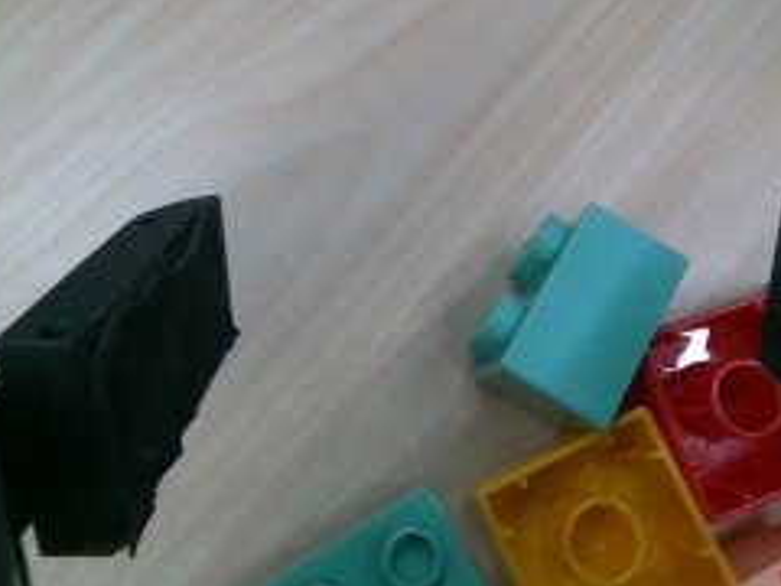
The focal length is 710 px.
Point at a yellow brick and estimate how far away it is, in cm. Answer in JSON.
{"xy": [593, 522], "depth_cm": 11.4}
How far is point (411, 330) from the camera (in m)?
0.140
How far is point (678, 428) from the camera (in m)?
0.118
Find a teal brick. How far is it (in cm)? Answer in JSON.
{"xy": [577, 307], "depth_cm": 11.2}
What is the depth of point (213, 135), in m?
0.150
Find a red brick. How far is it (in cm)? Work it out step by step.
Pixel: (730, 405)
Endpoints: (680, 321), (769, 499)
Size in pixels = sqrt((769 - 680)^2 + (499 - 321)^2) = 199 px
Physical size ≈ 3.2 cm
Depth = focal length * physical size / size in pixels = 710 * 3.2 / 199 = 11.4 cm
